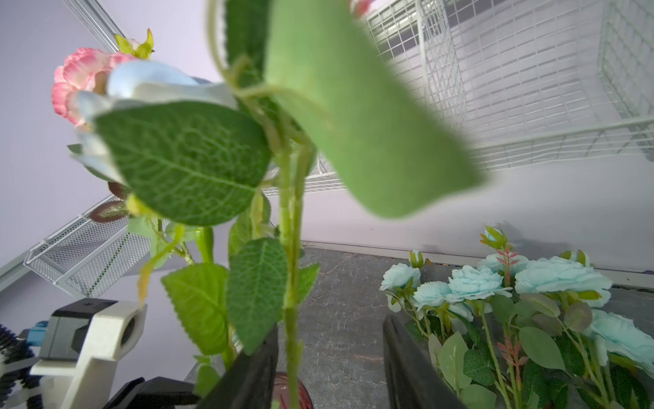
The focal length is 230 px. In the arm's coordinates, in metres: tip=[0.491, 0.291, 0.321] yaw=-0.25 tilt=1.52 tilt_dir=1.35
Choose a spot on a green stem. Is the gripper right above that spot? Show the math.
Green stem: at (489, 339)
Where the gripper would land: (328, 330)
Error right in the picture ≈ 0.080 m
Error up in the picture ≈ 0.106 m (measured parallel to the ground, though from here the point appears below the landing spot)
Picture right, in the arm's axes = (cos(yaw), sin(yaw)) = (cos(-0.25), sin(-0.25)) = (0.969, -0.247)
Picture up, in the arm's axes = (-sin(yaw), cos(yaw)) = (0.247, 0.969)
Move = error right × picture right + error up × picture up = 0.080 × (0.969, -0.247) + 0.106 × (0.247, 0.969) = (0.104, 0.083) m
Target = tip + move = (0.491, 0.291) + (0.104, 0.083) = (0.595, 0.374) m
Distance to move = √(0.104² + 0.083²) = 0.133 m
Lined up (within 0.02 m)? 0.133 ≥ 0.02, so no
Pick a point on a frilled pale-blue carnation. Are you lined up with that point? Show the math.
Frilled pale-blue carnation: at (555, 274)
Where the gripper would land: (328, 330)
Error right in the picture ≈ 0.168 m
Error up in the picture ≈ 0.123 m
Picture right, in the arm's axes = (cos(yaw), sin(yaw)) = (cos(-0.25), sin(-0.25)) = (0.969, -0.247)
Picture up, in the arm's axes = (-sin(yaw), cos(yaw)) = (0.247, 0.969)
Move = error right × picture right + error up × picture up = 0.168 × (0.969, -0.247) + 0.123 × (0.247, 0.969) = (0.193, 0.078) m
Target = tip + move = (0.491, 0.291) + (0.193, 0.078) = (0.684, 0.369) m
Distance to move = √(0.193² + 0.078²) = 0.208 m
Lined up (within 0.02 m)? 0.208 ≥ 0.02, so no
